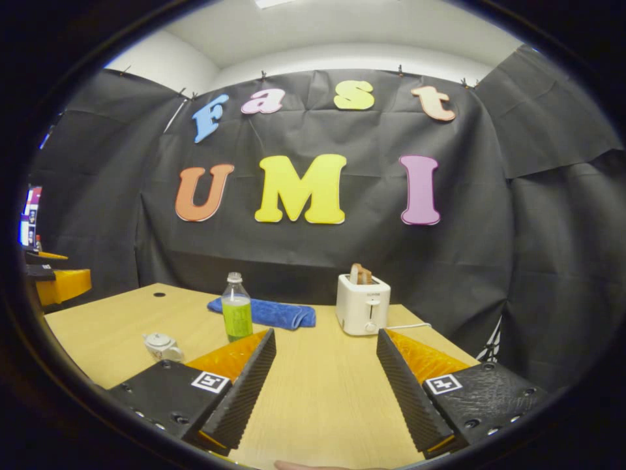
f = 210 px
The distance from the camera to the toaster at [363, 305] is 0.523 m.
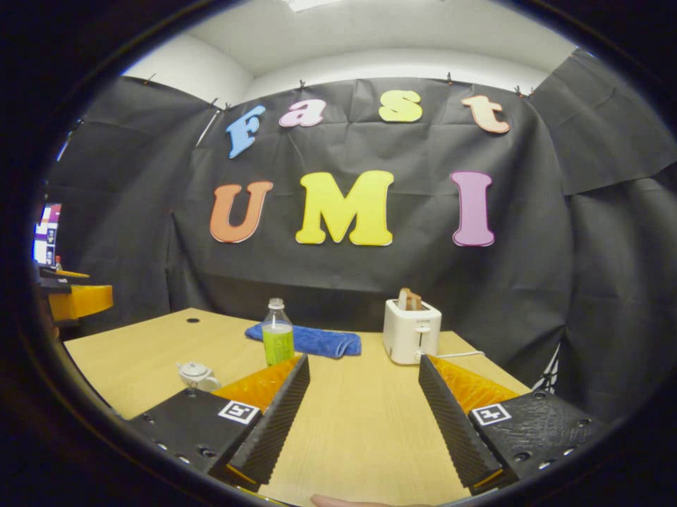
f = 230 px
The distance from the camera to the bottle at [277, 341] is 0.405 m.
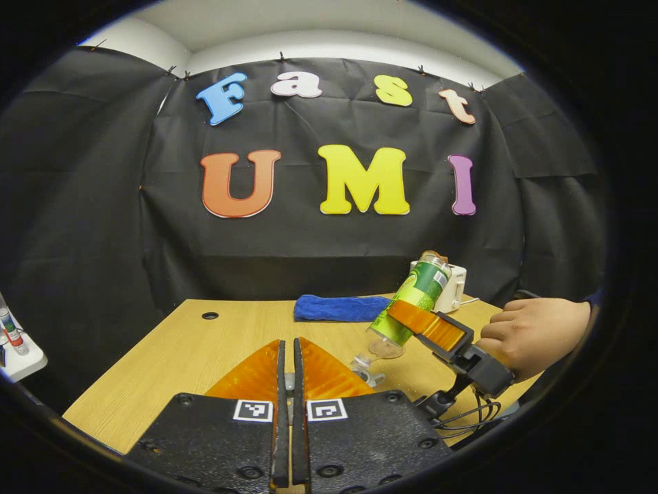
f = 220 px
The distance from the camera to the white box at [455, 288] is 0.573 m.
